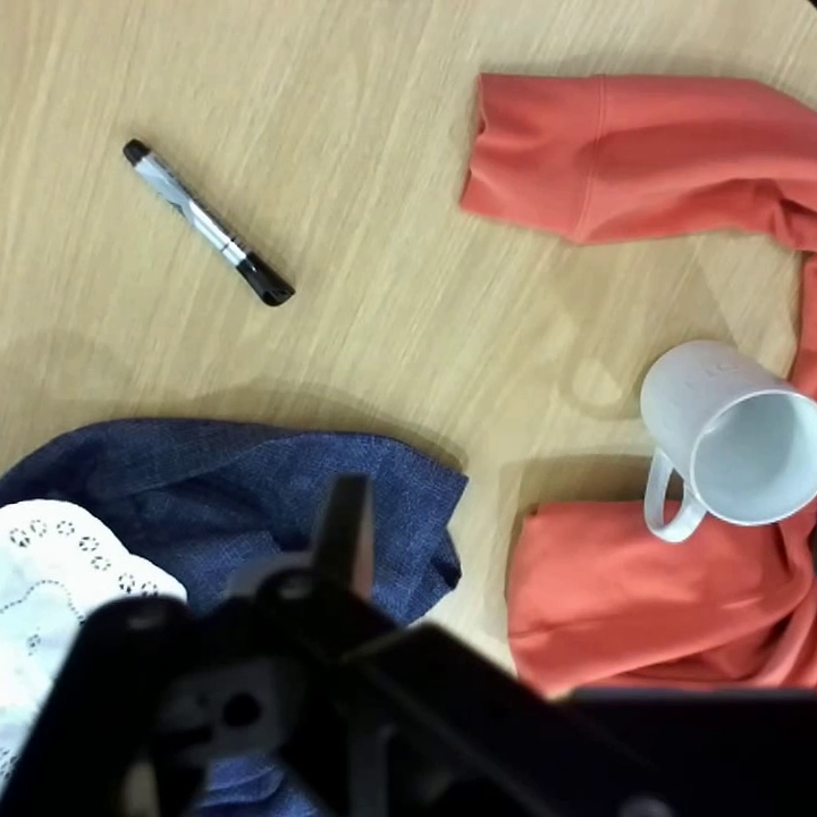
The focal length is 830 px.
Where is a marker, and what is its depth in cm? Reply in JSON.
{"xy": [204, 221], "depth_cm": 54.1}
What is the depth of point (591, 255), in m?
0.588
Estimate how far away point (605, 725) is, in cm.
9.1
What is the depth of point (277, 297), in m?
0.569
